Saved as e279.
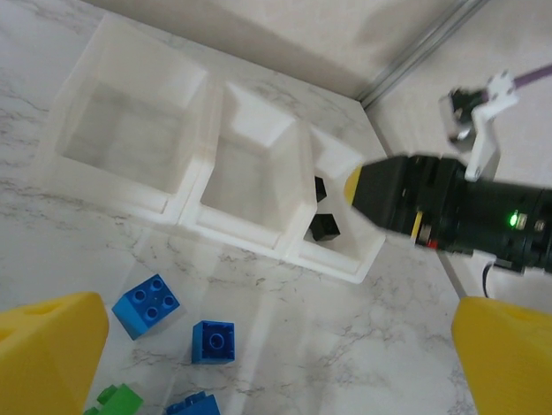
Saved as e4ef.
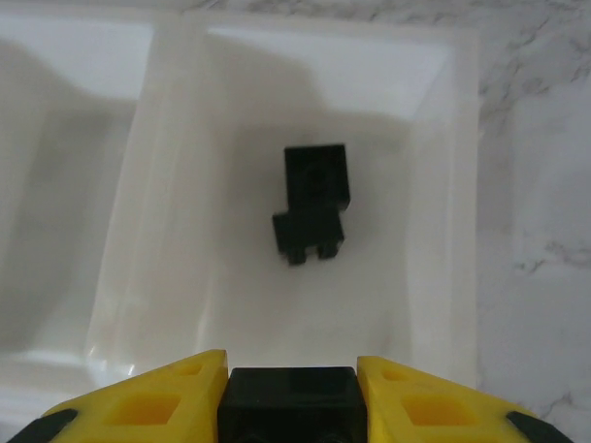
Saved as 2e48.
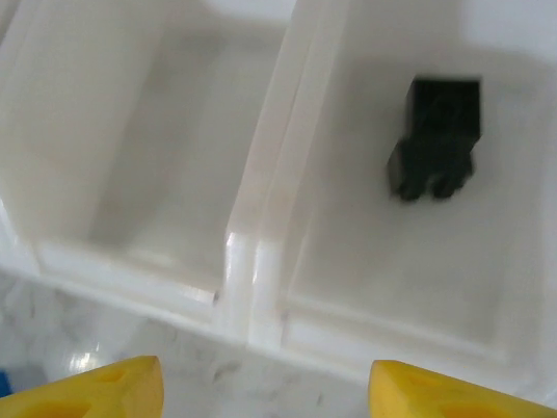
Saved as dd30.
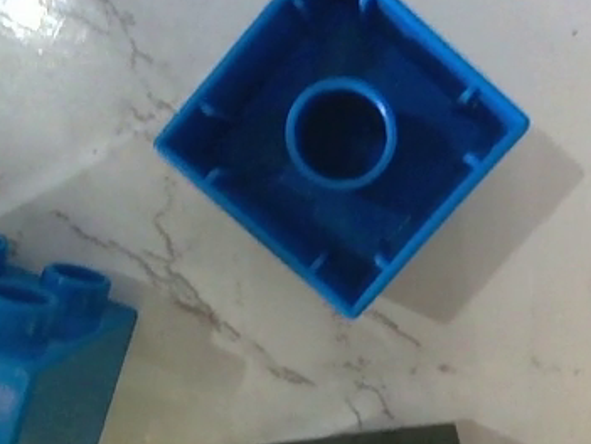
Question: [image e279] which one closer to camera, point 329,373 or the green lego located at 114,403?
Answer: the green lego located at 114,403

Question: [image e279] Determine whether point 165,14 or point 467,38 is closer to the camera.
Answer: point 165,14

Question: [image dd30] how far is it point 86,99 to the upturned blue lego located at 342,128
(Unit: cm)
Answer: 4 cm

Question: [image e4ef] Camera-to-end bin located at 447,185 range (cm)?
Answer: 14 cm

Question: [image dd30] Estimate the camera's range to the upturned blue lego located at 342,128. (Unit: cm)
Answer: 9 cm

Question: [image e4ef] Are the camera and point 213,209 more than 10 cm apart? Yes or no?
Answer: yes

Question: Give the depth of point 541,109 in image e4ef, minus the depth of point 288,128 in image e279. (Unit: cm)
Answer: -22 cm

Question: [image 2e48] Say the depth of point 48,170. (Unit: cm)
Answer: 19 cm

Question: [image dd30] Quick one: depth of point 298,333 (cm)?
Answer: 10 cm

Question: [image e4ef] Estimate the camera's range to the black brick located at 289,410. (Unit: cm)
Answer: 7 cm

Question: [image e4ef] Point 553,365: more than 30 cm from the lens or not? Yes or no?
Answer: no

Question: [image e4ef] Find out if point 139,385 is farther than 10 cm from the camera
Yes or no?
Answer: no

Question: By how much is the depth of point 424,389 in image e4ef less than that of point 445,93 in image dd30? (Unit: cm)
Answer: 2 cm

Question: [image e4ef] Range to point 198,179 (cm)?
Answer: 17 cm

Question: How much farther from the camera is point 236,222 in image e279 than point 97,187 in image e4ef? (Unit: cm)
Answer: 12 cm

